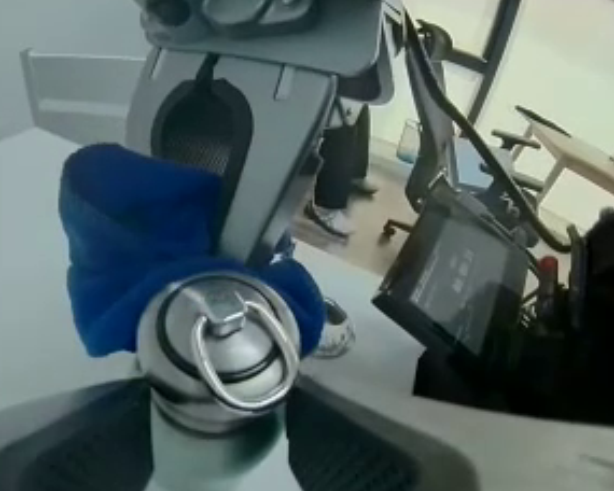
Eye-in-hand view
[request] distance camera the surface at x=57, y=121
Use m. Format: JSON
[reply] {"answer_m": 0.535}
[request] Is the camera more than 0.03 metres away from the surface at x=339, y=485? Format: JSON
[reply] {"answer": true}
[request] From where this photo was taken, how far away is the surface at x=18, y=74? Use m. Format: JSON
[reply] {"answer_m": 0.868}
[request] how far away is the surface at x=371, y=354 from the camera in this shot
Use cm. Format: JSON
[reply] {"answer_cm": 27.7}
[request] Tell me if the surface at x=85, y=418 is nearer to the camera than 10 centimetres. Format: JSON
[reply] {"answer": true}
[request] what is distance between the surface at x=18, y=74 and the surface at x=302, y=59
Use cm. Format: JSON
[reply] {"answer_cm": 151.6}
